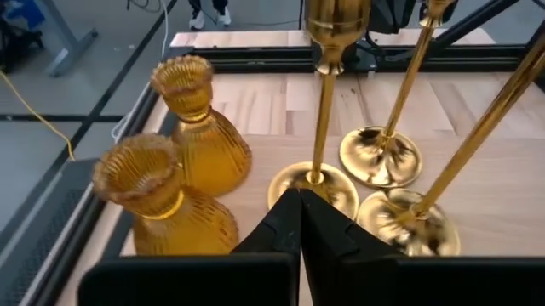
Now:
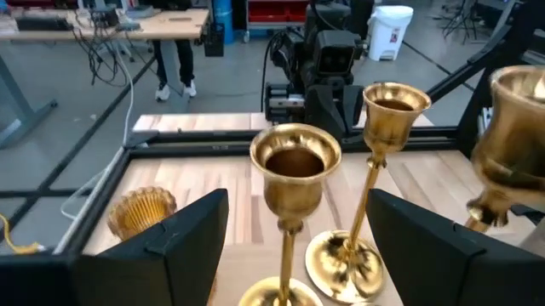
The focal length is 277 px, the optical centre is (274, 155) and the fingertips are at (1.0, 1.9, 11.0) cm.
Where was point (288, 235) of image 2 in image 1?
[327, 74]
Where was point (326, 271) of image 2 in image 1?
[361, 159]
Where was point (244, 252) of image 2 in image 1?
[278, 140]
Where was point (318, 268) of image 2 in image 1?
[353, 158]
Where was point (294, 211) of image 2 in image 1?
[338, 32]
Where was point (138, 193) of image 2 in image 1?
[176, 60]
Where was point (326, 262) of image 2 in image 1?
[361, 152]
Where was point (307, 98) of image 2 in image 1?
out of view
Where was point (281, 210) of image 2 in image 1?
[323, 30]
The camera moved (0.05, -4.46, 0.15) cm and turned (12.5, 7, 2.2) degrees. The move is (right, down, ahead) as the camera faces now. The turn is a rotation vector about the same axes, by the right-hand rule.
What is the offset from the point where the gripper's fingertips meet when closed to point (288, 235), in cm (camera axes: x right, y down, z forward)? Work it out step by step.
Same point in image 1: (327, 74)
Lens distortion: small
Corrected for the turn = (327, 74) rotated by (-12.5, -7, -2.2) degrees = (289, 136)
Shift in y = 136 − 235 = -99 px
Pixels from centre = 136 − 155 = -19 px
Depth = (focal length × move down − pixels from centre × move ahead) / shift = (277 × (-4.46) − (-19) × 0.15) / (-99) = (-1235.42 − (-2.85)) / (-99) = -1232.57 / (-99) = 12.5 cm
Right of the camera = (x − centre x) × depth / focal length = (288 − 274) × 12.5 / 277 = 0.6 cm
Down from the camera = (y − centre y) × depth / focal length = (235 − 155) × 12.5 / 277 = 3.6 cm
From the fingertips = (right, down, depth) − fingertips = (0.6, 3.6, 12.5) − (1.0, 1.9, 11.0) = (-0.4, 1.7, 1.5) cm
Between the fingers? no
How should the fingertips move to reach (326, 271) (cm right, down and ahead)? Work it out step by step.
Same point in image 1: (361, 159)
Lens distortion: small
Corrected for the turn = (361, 159) rotated by (-12.5, -7, -2.2) degrees = (328, 217)
Shift in y = 217 − 271 = -54 px
Pixels from centre = 217 − 155 = 62 px
Depth = (focal length × move down − pixels from centre × move ahead) / shift = (277 × (-4.46) − 62 × 0.15) / (-54) = (-1235.42 − 9.3) / (-54) = -1244.72 / (-54) = 23.1 cm
Right of the camera = (x − centre x) × depth / focal length = (326 − 274) × 23.1 / 277 = 4.3 cm
Down from the camera = (y − centre y) × depth / focal length = (271 − 155) × 23.1 / 277 = 9.7 cm
From the fingertips = (right, down, depth) − fingertips = (4.3, 9.7, 23.1) − (1.0, 1.9, 11.0) = (3.3, 7.8, 12.1) cm
Between the fingers? no
